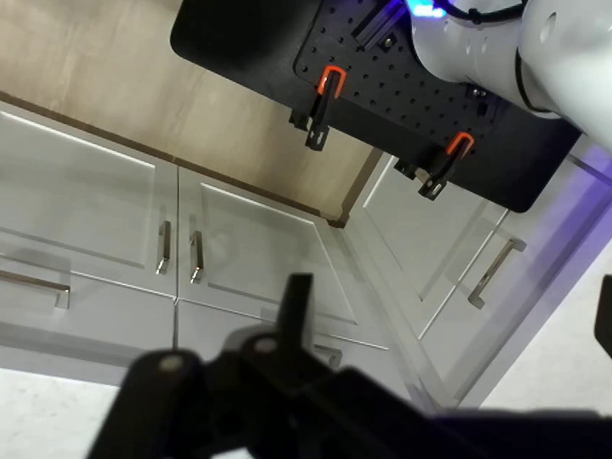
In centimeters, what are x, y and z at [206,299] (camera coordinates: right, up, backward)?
(-17.4, -12.3, -94.7)

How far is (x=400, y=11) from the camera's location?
638 millimetres

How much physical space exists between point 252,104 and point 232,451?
1432 millimetres

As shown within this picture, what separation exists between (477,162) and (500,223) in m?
0.228

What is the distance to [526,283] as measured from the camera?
85.5 cm

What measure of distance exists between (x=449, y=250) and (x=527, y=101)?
0.664m

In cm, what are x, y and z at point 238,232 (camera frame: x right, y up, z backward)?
(-15.5, -0.8, -124.8)

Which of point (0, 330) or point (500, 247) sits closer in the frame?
point (0, 330)

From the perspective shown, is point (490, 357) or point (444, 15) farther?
point (490, 357)

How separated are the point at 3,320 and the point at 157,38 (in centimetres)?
89.2

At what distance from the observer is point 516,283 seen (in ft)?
2.872

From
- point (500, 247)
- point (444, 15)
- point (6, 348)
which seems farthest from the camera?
point (500, 247)

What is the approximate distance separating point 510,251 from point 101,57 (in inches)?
42.57

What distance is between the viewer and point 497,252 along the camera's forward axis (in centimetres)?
94.3

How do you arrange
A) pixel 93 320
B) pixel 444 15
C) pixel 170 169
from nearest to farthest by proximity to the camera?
1. pixel 444 15
2. pixel 93 320
3. pixel 170 169

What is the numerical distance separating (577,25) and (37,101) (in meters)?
1.380

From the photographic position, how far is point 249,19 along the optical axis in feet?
2.064

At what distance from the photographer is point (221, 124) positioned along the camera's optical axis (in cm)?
149.9

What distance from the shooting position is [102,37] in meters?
1.341

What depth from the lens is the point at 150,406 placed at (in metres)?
0.097

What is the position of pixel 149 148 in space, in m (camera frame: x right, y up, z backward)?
(-0.422, 0.221, -1.490)

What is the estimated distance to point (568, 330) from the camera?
80.1cm
